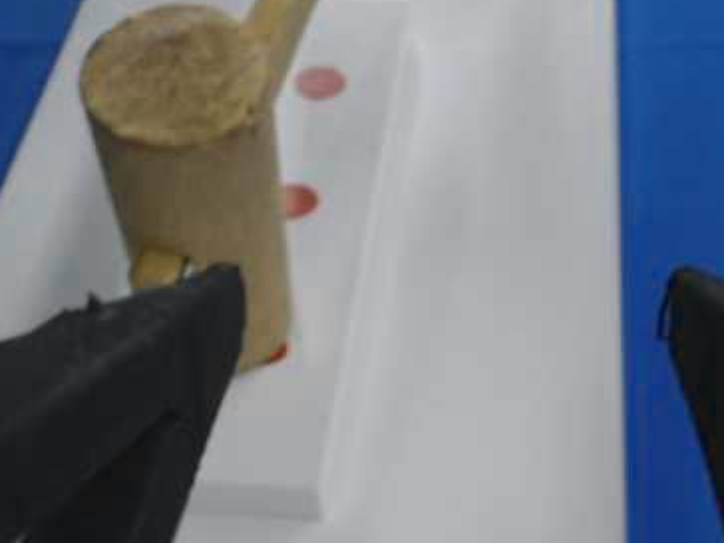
<question>Camera distance of the spot at pixel (345, 60) in mm?</question>
<answer>487</answer>
<question>Camera distance of the spot at pixel (398, 138) in mm?</question>
<answer>476</answer>
<question>Camera distance of the spot at pixel (436, 62) in mm?</question>
<answer>509</answer>
<question>Camera distance of the spot at pixel (530, 486) in mm?</question>
<answer>377</answer>
<question>Camera distance of the spot at pixel (518, 430) in mm?</question>
<answer>391</answer>
<question>Camera distance of the spot at pixel (136, 456) in mm?</question>
<answer>143</answer>
<question>Estimate how far from the lens the spot at pixel (259, 321) is. I need it in mm.</question>
<answer>359</answer>
<question>How far apart are the spot at pixel (436, 62) and the spot at pixel (345, 60) in real space, point to point in mm?</question>
<answer>43</answer>
